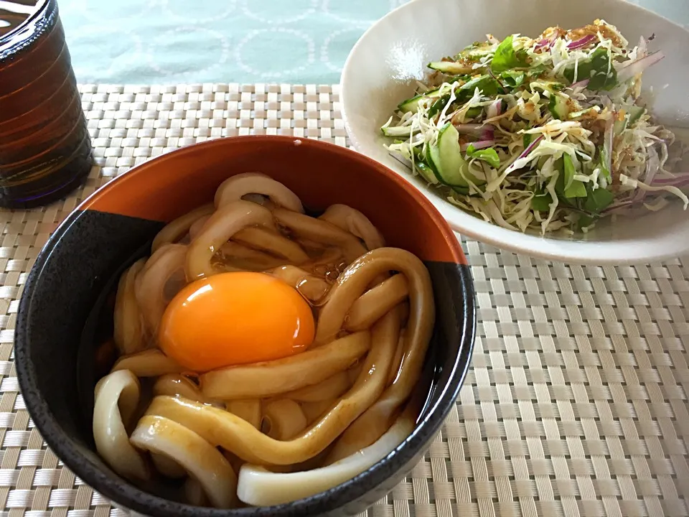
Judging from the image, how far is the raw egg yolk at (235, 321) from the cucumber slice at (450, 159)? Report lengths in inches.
About 4.3 in.
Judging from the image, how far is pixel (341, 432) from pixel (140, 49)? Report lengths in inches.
About 8.7 in.
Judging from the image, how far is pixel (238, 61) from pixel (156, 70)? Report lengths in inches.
About 1.4 in.
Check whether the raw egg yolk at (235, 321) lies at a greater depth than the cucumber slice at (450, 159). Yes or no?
no
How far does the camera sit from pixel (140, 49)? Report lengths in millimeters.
Approximately 376 mm.
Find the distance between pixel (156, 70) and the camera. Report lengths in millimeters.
Around 363 mm.
